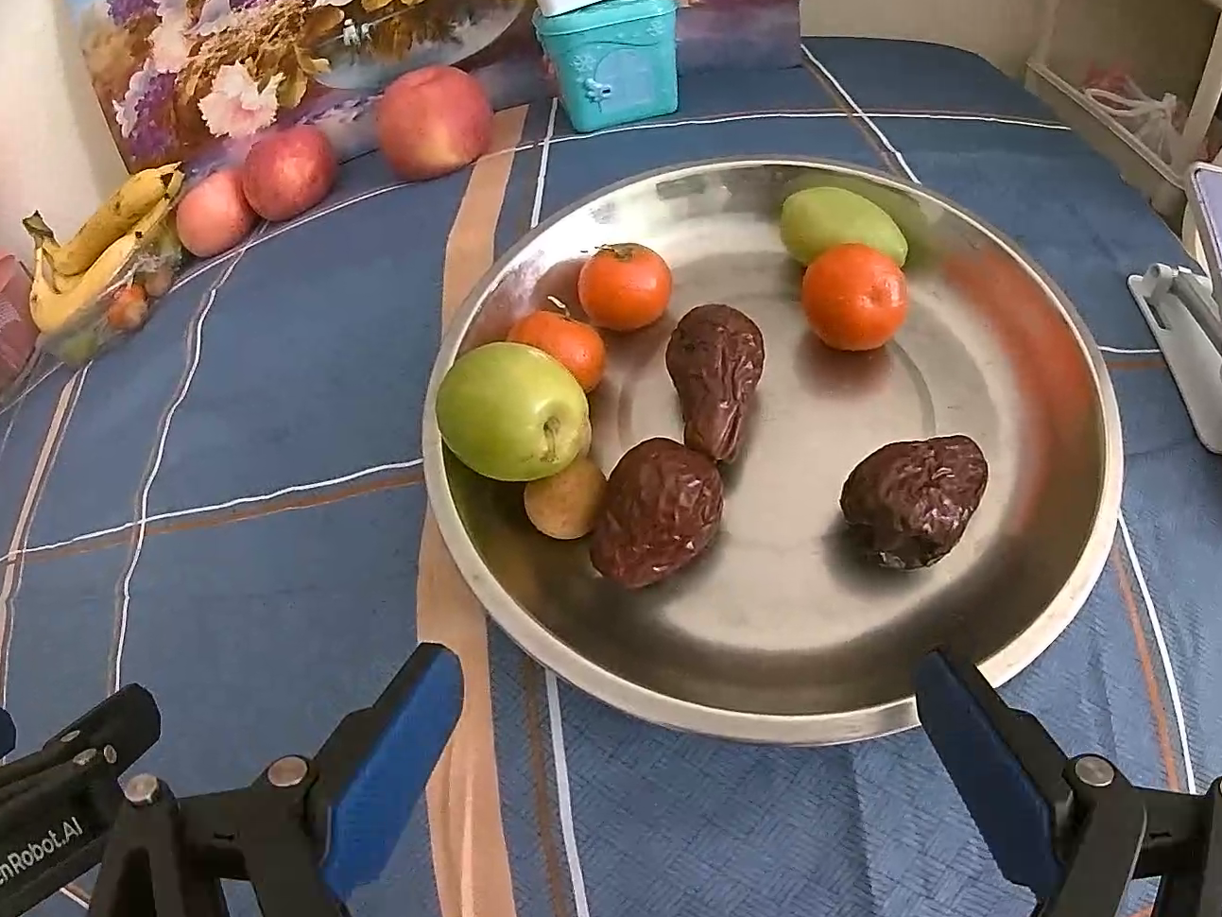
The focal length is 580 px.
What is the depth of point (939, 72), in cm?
34.2
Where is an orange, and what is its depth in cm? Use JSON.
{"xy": [853, 288], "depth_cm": 18.2}
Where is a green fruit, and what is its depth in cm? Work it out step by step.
Location: (511, 412)
Edges: (512, 343), (512, 480)
Span in the image = 480 - 343 = 137 px
Physical span ≈ 3.7 cm
Depth = focal length × physical span / span in the image = 580 × 3.7 / 137 = 15.7 cm
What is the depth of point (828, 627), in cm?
16.0
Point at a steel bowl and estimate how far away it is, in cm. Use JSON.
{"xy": [780, 638], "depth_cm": 15.9}
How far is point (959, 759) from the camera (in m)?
0.085
